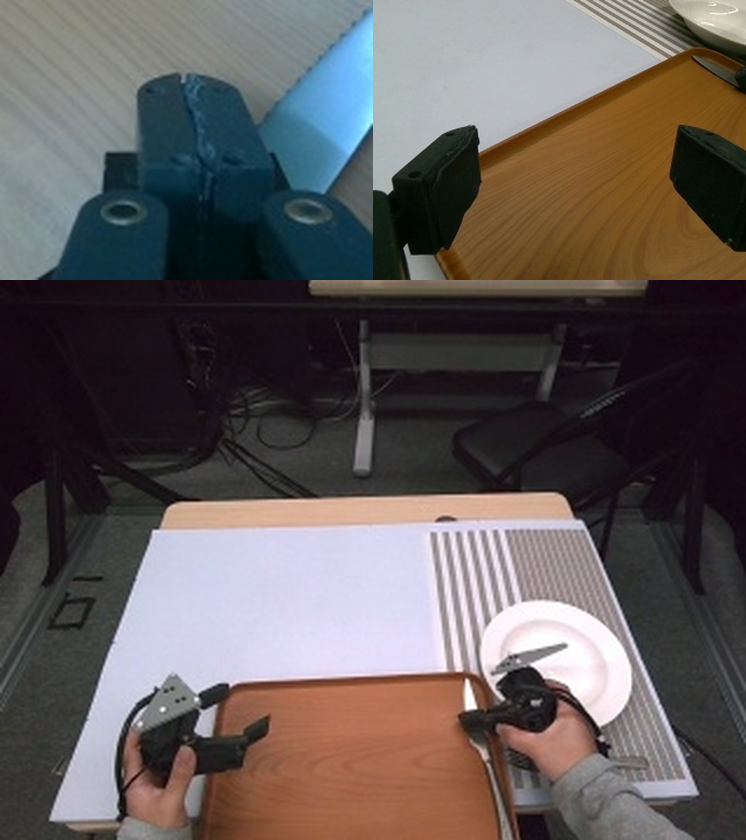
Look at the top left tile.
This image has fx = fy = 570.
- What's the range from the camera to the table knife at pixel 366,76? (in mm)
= 105
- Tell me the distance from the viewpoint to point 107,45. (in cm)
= 12.7
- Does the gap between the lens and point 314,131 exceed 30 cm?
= No
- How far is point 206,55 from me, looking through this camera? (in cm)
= 11.9
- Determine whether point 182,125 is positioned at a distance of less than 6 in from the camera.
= Yes
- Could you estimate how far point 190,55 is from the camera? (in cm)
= 12.0
